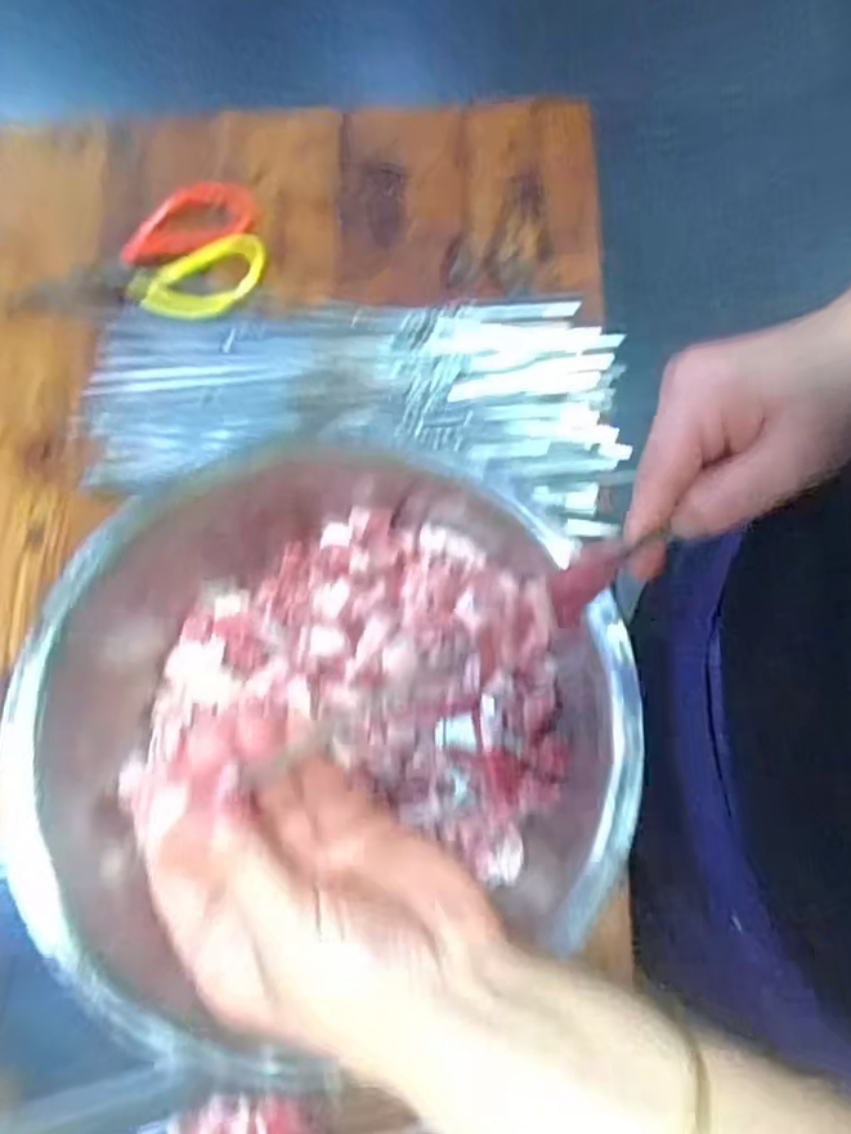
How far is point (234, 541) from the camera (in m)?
0.454
